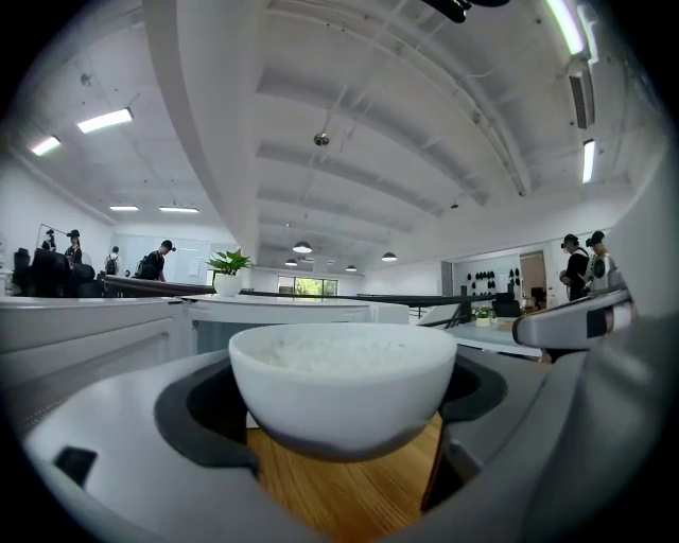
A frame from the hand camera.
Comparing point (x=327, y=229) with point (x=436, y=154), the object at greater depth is point (x=327, y=229).
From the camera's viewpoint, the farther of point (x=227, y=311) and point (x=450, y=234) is point (x=450, y=234).
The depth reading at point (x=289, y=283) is 544cm.
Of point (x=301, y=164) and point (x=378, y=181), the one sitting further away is point (x=378, y=181).
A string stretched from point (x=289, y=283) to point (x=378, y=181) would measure 421cm.
